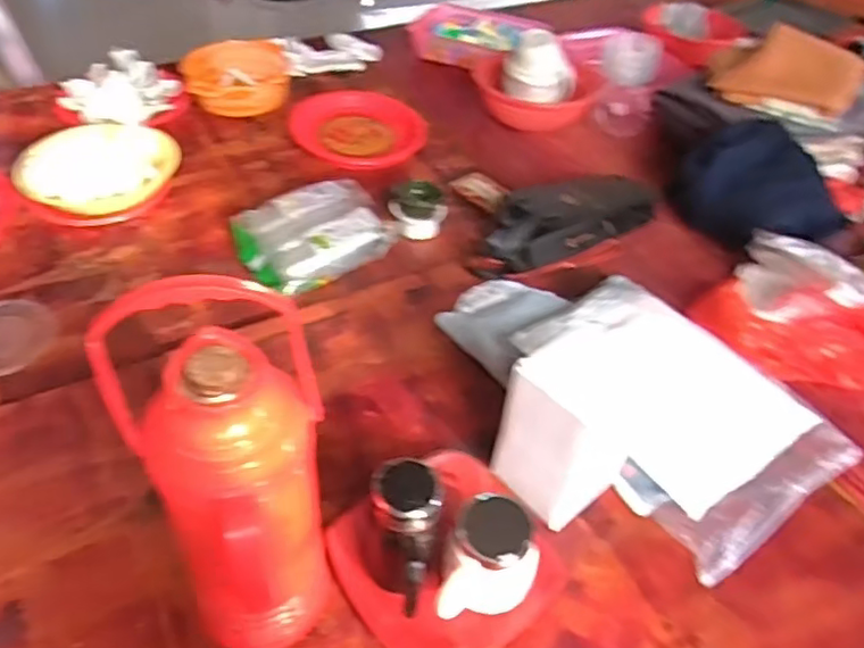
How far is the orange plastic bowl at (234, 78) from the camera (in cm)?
150.0
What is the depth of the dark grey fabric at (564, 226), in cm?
114.4
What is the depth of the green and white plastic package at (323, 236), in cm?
112.7
